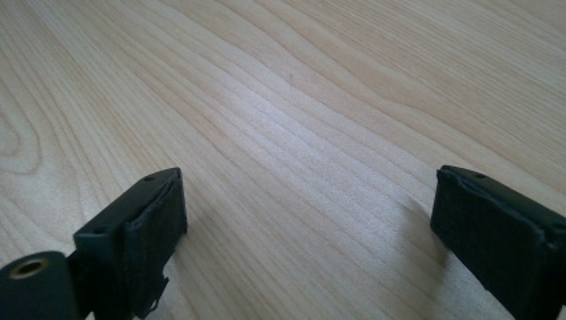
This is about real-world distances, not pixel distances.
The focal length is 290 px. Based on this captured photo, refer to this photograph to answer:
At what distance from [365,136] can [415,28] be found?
0.075m

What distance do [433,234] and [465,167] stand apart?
0.032m

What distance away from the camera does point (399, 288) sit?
0.091 metres

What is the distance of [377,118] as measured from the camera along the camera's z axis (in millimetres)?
122

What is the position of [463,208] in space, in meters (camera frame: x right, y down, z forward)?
(0.047, 0.013, 0.075)

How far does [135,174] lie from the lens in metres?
0.109

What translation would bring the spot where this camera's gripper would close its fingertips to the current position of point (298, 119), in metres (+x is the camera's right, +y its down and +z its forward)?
(-0.002, -0.023, 0.009)

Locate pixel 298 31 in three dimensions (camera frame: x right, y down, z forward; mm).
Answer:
(8, -65, 147)

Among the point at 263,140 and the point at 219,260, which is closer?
the point at 219,260

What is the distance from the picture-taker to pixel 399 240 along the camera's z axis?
9.8 centimetres

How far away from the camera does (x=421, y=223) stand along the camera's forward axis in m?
0.101

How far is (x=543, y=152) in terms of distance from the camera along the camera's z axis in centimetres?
11.5

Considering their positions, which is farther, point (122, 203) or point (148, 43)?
point (148, 43)

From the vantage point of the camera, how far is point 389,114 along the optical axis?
0.123 m

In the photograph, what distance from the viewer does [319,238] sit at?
9.9cm

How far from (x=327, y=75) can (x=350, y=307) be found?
0.313 feet

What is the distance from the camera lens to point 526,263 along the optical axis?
0.059 metres

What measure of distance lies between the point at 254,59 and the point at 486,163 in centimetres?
10.8

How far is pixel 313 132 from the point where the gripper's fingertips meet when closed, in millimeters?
19

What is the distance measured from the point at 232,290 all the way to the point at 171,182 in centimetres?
4.2

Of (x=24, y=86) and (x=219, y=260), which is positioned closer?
(x=219, y=260)

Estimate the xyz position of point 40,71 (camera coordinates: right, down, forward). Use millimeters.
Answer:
(-113, -41, 134)

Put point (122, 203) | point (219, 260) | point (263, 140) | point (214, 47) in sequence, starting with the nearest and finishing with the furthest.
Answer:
point (122, 203) < point (219, 260) < point (263, 140) < point (214, 47)

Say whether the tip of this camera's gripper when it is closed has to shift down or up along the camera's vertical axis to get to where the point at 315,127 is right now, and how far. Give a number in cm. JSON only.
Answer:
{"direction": "up", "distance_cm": 2.0}

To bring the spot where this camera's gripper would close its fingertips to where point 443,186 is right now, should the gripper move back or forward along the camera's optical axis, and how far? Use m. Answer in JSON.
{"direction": "back", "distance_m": 0.031}

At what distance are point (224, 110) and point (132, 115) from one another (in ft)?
0.127

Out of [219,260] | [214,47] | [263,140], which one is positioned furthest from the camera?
[214,47]
